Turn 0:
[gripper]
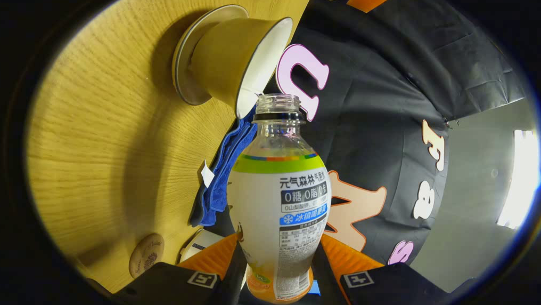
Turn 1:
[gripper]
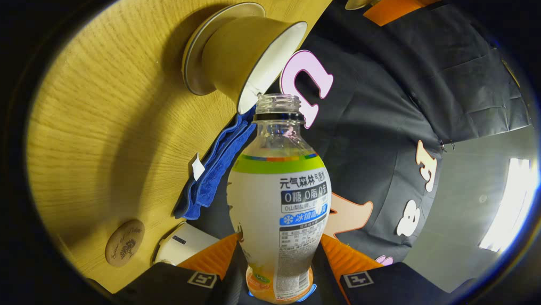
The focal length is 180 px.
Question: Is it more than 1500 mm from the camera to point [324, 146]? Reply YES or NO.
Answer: NO

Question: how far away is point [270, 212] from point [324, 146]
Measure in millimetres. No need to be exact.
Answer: 693 mm

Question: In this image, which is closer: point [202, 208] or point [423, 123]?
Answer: point [202, 208]

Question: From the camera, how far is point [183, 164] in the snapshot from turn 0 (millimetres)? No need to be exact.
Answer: 203 mm

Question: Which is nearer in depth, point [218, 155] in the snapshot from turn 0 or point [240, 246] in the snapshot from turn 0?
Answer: point [240, 246] in the snapshot from turn 0

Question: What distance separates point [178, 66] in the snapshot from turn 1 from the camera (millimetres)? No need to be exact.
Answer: 97 mm

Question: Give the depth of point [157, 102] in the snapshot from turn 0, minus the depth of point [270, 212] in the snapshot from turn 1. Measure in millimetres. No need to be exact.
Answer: 21 mm

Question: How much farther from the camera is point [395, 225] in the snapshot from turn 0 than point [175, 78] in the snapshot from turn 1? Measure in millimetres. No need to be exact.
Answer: 513 mm

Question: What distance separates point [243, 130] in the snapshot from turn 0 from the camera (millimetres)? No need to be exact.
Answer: 403 mm

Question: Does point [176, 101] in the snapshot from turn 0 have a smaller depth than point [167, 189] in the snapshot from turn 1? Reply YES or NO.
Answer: YES

